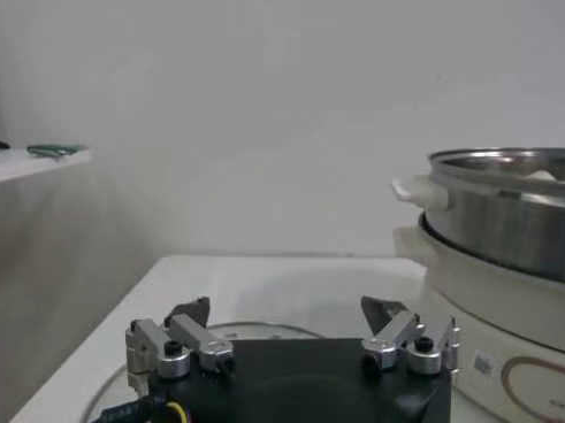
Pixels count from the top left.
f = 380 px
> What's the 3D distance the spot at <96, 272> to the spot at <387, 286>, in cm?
57.9
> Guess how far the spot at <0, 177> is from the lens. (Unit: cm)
40.2
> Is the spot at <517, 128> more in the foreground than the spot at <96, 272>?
yes
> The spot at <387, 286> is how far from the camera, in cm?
61.2
